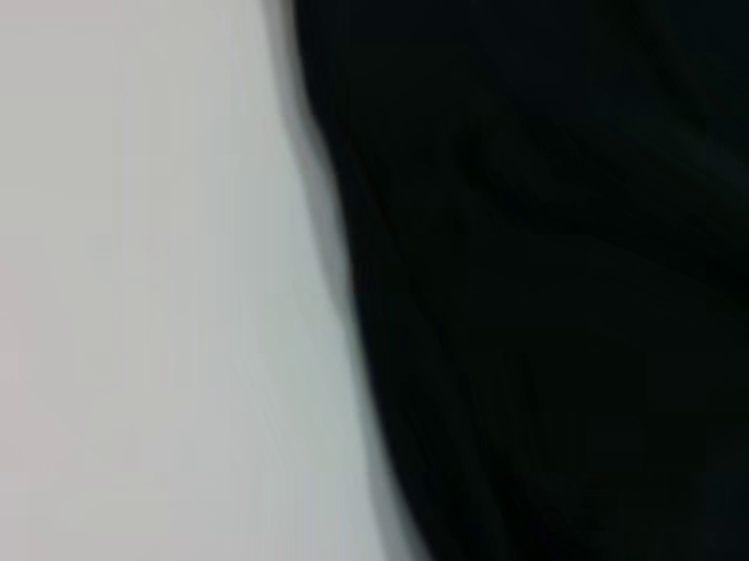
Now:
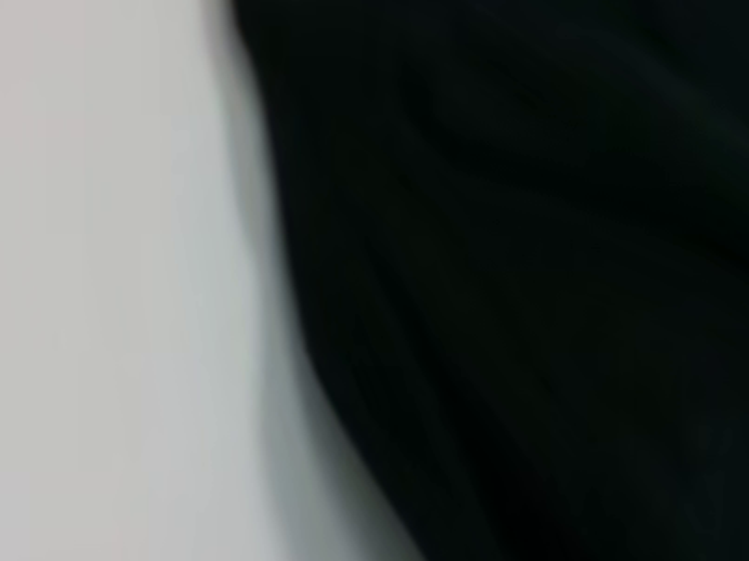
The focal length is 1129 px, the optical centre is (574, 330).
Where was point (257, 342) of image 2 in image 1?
[349, 397]
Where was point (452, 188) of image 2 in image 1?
[507, 250]
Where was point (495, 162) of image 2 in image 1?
[542, 223]
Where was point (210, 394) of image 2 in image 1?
[314, 445]
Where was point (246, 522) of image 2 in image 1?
[349, 555]
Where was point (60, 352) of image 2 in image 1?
[193, 413]
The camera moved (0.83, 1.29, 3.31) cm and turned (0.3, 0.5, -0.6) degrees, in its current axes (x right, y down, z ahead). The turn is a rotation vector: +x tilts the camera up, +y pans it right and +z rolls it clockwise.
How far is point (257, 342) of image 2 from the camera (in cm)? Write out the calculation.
Match in image 1: (349, 397)
Lens distortion: small
Corrected for the turn = (349, 397) rotated by (-0.3, -0.5, 0.6) degrees = (338, 401)
Disparity in x = 338 − 257 = 81 px
Pixels from centre = 338 − 574 = -236 px
Depth = (focal length × move right − pixels from centre × move ahead) / disparity = (1129 × 0.83 − (-236) × 3.31) / 81 = (937.07 − (-781.16)) / 81 = 1718.23 / 81 = 21.2 cm
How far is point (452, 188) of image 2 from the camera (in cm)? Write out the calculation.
Match in image 1: (507, 250)
Lens distortion: small
Corrected for the turn = (507, 250) rotated by (-0.3, -0.5, 0.6) degrees = (498, 255)
Disparity in y = 255 − 188 = 67 px
Pixels from centre = 255 − 330 = -75 px
Depth = (focal length × move down − pixels from centre × move ahead) / disparity = (1129 × 1.29 − (-75) × 3.31) / 67 = (1456.41 − (-248.25)) / 67 = 1704.66 / 67 = 25.4 cm
